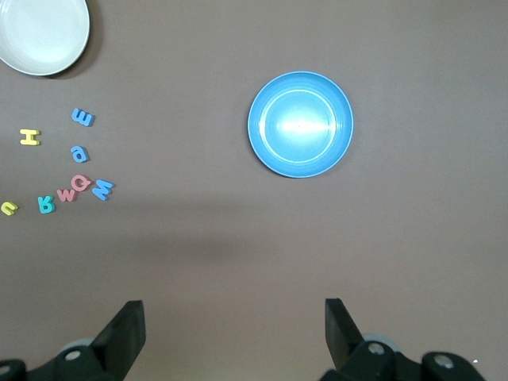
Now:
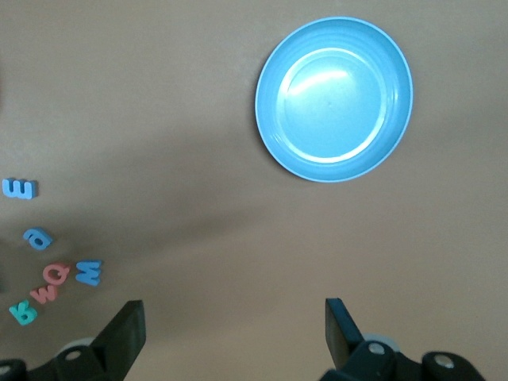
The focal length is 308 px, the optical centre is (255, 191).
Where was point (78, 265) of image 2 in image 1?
[98, 182]
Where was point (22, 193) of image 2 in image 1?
[83, 120]
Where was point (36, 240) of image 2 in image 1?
[78, 154]
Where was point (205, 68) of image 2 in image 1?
[226, 79]
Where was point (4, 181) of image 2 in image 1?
[75, 109]
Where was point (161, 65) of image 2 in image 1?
[200, 69]
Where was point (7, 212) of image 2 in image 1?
[68, 130]
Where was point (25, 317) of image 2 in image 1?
[46, 207]
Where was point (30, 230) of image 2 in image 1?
[77, 147]
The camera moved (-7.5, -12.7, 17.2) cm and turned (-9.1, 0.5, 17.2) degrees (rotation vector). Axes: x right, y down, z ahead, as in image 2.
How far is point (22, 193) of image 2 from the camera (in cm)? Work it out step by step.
Match in image 1: (83, 120)
Lens distortion: small
With the camera's turn undone = (83, 120) rotated by (9.1, -0.5, -17.2) degrees = (52, 125)
Parallax in y = 125 - 193 = -68 px
Pixels from centre = 125 - 191 = -66 px
Depth = (focal length × move down - pixels from centre × move ahead) / parallax = (308 × (-12.7) - (-66) × 17.2) / (-68) = (-3911.6 - (-1135.2)) / (-68) = -2776.4 / (-68) = 40.8 cm
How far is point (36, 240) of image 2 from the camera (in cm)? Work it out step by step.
Match in image 1: (78, 154)
Lens distortion: small
With the camera's turn undone = (78, 154) rotated by (9.1, -0.5, -17.2) degrees = (61, 160)
Parallax in y = 160 - 240 = -80 px
Pixels from centre = 160 - 191 = -31 px
Depth = (focal length × move down - pixels from centre × move ahead) / parallax = (308 × (-12.7) - (-31) × 17.2) / (-80) = (-3911.6 - (-533.2)) / (-80) = -3378.4 / (-80) = 42.2 cm
